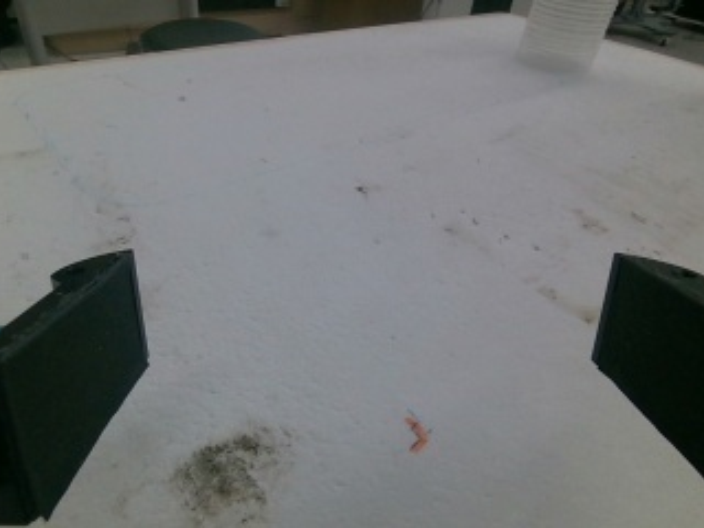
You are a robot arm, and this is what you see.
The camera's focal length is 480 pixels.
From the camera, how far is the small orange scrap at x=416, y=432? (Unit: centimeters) 14.2 centimeters
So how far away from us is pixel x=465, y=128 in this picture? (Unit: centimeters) 33.0 centimeters
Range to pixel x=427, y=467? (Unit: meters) 0.134 meters
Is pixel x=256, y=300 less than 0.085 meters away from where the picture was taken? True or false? false
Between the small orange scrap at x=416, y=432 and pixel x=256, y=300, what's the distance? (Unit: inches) 2.9 inches
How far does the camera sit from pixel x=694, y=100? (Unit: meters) 0.440 meters
